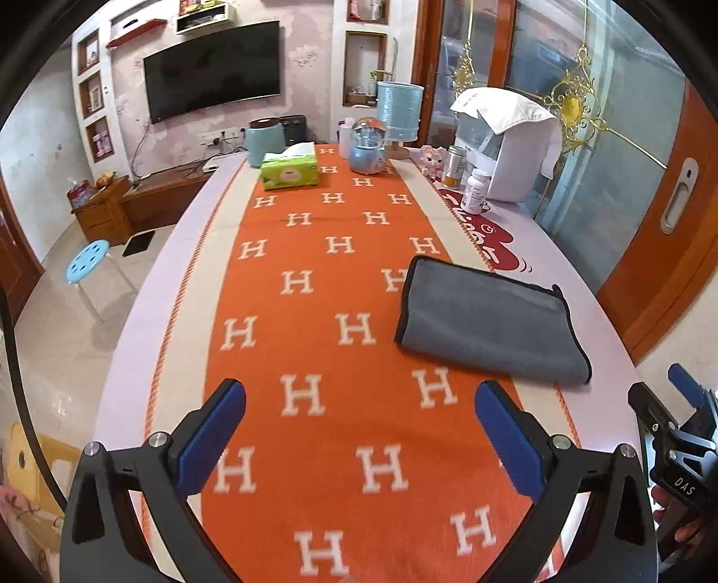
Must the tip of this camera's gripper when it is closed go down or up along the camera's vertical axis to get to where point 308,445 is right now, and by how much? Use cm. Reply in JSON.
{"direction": "down", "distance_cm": 10.8}

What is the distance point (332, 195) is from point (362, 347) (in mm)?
392

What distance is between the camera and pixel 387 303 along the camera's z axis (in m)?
0.38

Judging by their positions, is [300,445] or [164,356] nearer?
[300,445]

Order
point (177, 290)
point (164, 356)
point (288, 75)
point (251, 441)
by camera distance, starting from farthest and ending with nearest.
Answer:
point (288, 75) > point (177, 290) > point (164, 356) > point (251, 441)

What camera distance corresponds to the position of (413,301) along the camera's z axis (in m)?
0.35

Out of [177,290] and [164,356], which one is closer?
[164,356]

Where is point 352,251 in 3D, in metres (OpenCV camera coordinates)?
(-0.008, -0.086, 0.451)

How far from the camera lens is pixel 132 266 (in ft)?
4.92

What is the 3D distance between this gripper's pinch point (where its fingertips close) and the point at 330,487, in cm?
17.1

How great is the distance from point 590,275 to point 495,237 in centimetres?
30.4

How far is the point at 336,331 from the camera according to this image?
1.134ft

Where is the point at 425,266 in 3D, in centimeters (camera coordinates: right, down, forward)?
(10.4, -5.7, 41.3)

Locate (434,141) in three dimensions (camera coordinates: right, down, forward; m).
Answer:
(0.491, -1.040, 1.497)

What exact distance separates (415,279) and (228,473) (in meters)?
0.34

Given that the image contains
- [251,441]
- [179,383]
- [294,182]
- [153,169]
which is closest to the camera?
[251,441]

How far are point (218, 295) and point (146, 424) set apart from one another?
21.5cm

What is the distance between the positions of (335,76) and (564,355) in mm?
2089

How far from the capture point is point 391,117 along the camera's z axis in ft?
2.18

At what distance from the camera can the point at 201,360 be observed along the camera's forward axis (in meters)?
0.30

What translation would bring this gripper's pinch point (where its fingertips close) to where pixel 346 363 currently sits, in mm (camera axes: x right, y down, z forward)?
(-13, 35, 186)

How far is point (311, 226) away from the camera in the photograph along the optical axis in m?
0.49

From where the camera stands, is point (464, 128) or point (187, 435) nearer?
point (187, 435)

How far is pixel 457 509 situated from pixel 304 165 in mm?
673

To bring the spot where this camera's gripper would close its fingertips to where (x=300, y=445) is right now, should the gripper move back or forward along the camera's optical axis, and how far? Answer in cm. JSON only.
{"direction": "forward", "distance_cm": 11.8}

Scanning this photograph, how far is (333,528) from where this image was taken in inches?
7.61

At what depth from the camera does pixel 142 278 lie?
4.706ft
